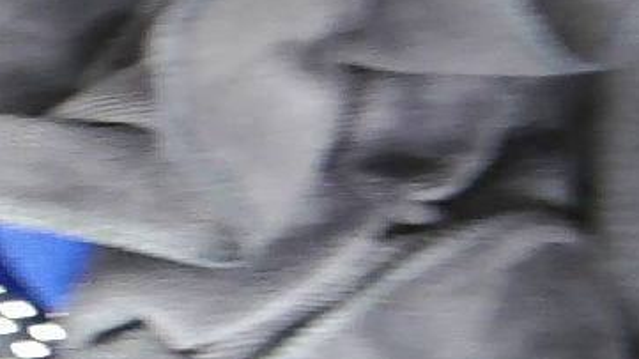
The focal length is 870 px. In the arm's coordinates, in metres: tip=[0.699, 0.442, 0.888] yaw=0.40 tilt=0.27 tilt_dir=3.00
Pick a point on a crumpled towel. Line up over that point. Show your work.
Crumpled towel: pixel (326, 61)
Where the gripper would land: (394, 133)
Gap right in the image ≈ -0.014 m
Gap up in the image ≈ 0.021 m
Image right, in the arm's axes = (cos(yaw), sin(yaw)) = (cos(0.40), sin(0.40)) = (0.921, 0.389)
Image up, in the arm's axes = (-sin(yaw), cos(yaw)) = (-0.389, 0.921)
Move = gap right × image right + gap up × image up = -0.014 × (0.921, 0.389) + 0.021 × (-0.389, 0.921) = (-0.021, 0.014) m
Goal = tip + move = (0.699, 0.442) + (-0.021, 0.014) = (0.678, 0.456) m
Distance to move = √((-0.021)² + 0.014²) = 0.025 m
Lined up before moving (within 0.02 m)? 0.025 ≥ 0.02, so no
